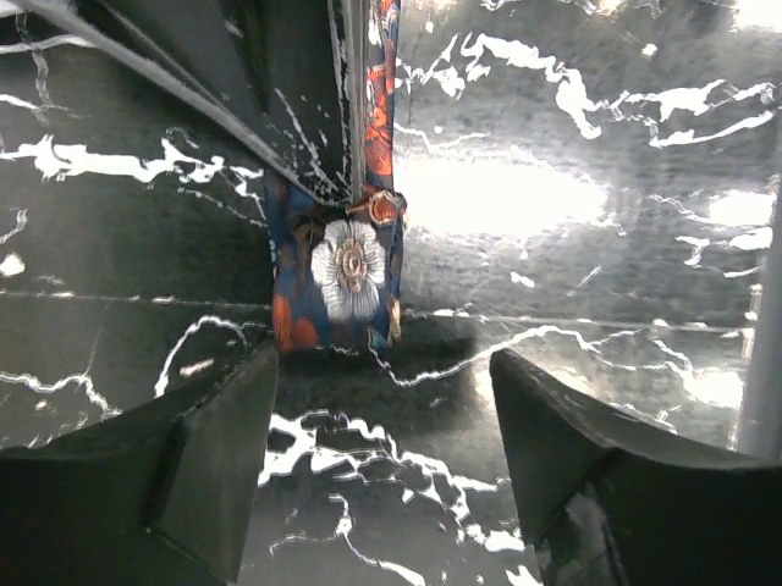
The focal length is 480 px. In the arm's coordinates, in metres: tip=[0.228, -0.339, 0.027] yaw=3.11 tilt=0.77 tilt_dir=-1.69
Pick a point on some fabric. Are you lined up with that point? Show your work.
Fabric: pixel (335, 255)
Going straight down, the gripper lands at: (383, 349)
Offset right in the image ≈ -0.015 m
Offset up in the image ≈ 0.033 m
Image right, in the arm's axes = (cos(yaw), sin(yaw)) = (cos(3.11), sin(3.11)) = (-1.000, 0.032)
Image up, in the arm's axes = (-sin(yaw), cos(yaw)) = (-0.032, -1.000)
Move = offset right · image right + offset up · image up = -0.015 · (-1.000, 0.032) + 0.033 · (-0.032, -1.000) = (0.014, -0.033) m
New position = tip + move = (0.228, -0.339) + (0.014, -0.033) = (0.242, -0.372) m
Distance to move = √(0.014² + (-0.033)²) = 0.036 m
Lined up (within 0.02 m)? 0.036 ≥ 0.02, so no
